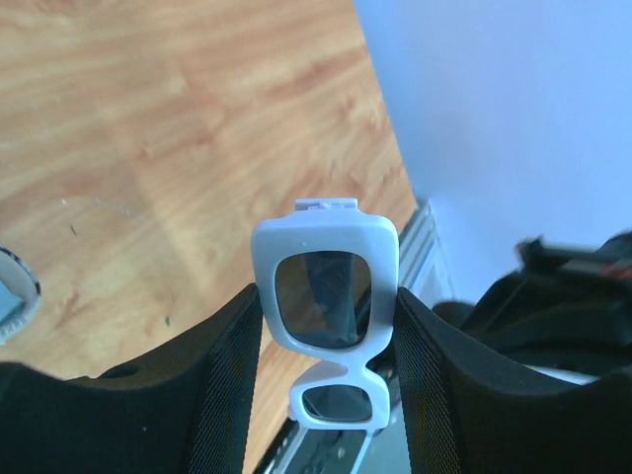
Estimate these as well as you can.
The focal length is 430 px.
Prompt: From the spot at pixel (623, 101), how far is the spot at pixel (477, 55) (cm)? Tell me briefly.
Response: 19.2 cm or so.

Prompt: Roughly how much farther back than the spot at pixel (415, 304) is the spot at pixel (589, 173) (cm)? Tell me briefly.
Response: 46.7 cm farther.

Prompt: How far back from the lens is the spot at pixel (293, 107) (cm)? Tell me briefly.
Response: The camera is 44.4 cm from the spot at pixel (293, 107).

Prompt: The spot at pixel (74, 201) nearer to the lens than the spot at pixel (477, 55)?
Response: yes

